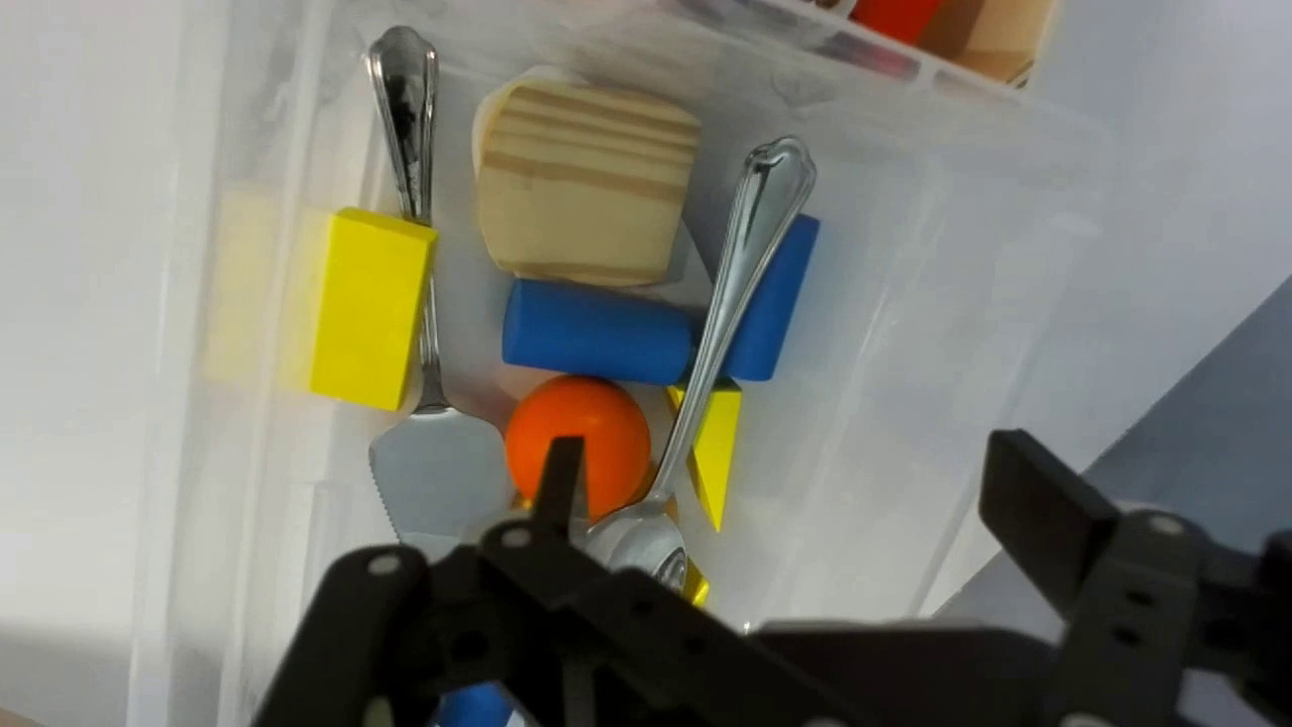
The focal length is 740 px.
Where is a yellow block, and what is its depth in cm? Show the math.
Pixel: (379, 245)
Edges: (349, 401), (386, 216)
Size in pixels = √((386 − 349)² + (401 − 216)²) = 189 px
Actual size ≈ 6.6 cm
Distance = focal length × actual size ÷ size in pixels = 740 × 6.6 ÷ 189 = 25.8 cm
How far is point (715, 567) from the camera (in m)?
0.36
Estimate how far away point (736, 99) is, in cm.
26.8
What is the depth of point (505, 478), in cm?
28.5
